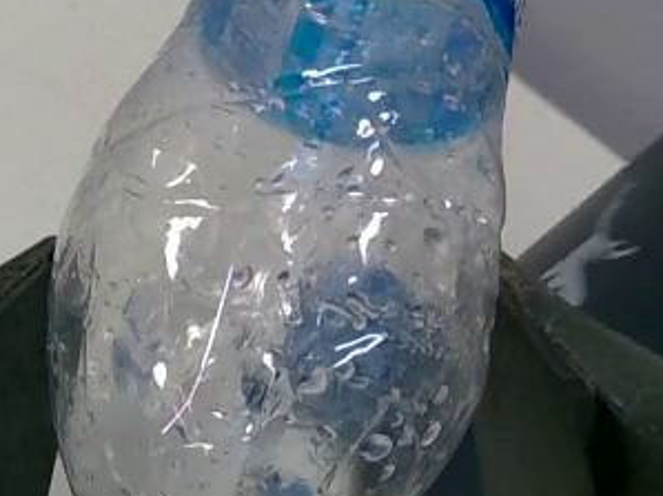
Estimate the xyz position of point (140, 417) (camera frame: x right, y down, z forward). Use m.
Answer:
(-0.023, 0.020, 0.105)

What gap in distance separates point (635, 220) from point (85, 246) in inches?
9.69

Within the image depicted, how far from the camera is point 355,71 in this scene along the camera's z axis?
120 millimetres

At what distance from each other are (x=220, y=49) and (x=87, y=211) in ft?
0.098

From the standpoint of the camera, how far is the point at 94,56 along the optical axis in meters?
0.504

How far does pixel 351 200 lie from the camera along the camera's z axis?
0.112 metres

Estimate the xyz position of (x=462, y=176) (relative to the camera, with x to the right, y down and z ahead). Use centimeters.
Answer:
(1.8, -1.0, 12.4)

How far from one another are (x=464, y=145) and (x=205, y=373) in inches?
1.98

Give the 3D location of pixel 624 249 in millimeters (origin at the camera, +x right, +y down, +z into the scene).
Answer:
(104, 0, 316)

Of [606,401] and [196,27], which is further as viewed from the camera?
[196,27]

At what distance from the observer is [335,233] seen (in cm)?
11.0

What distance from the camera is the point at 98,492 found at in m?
0.108

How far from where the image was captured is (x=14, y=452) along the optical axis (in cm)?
11.4

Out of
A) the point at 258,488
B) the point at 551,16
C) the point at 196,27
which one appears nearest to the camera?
the point at 258,488

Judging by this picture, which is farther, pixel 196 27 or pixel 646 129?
pixel 646 129

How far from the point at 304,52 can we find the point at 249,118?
1.4cm

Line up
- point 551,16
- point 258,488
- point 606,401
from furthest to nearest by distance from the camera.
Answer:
point 551,16 → point 258,488 → point 606,401

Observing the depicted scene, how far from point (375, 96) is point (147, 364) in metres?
0.047

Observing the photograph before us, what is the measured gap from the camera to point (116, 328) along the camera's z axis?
10.7 cm

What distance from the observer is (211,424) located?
0.341 feet

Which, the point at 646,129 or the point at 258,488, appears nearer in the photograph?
the point at 258,488

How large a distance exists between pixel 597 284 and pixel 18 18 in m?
0.358

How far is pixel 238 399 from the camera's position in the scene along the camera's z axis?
10.4 cm
